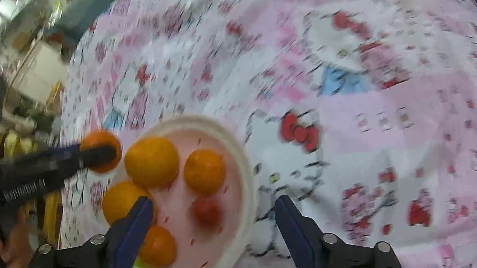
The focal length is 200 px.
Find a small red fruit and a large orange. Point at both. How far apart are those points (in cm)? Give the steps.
Small red fruit: pixel (207, 211), depth: about 18.6 cm
Large orange: pixel (151, 161), depth: about 19.6 cm
Gap in the image plane: about 7.3 cm
Depth gap = 19.6 - 18.6 = 1.0 cm
Distance = sqrt(gap in the image plane^2 + depth gap^2) = sqrt(7.3^2 + 1.0^2) = 7.4 cm
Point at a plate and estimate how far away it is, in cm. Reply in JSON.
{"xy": [244, 164], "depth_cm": 17.2}
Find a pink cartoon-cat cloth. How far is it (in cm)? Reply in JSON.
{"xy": [369, 124], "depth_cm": 13.4}
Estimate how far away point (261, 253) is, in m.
0.149
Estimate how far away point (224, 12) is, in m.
0.274
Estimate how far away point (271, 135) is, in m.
0.183
